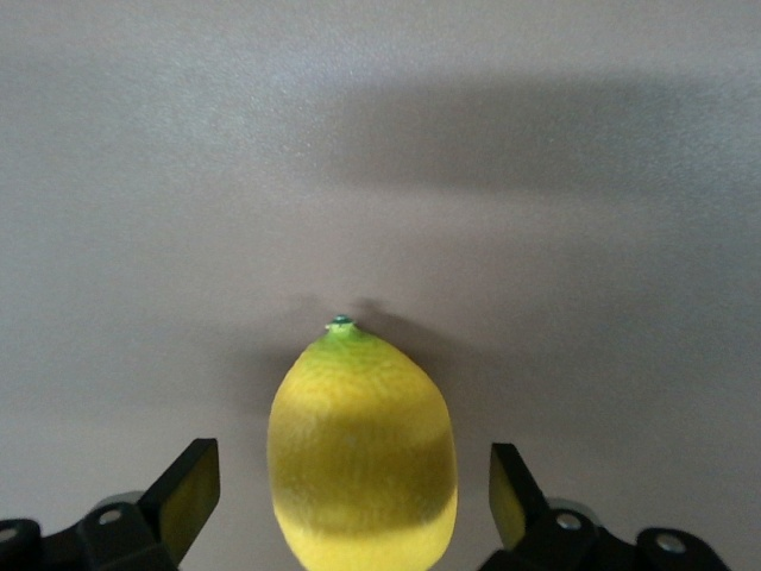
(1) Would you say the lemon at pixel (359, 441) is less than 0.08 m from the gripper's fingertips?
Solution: yes
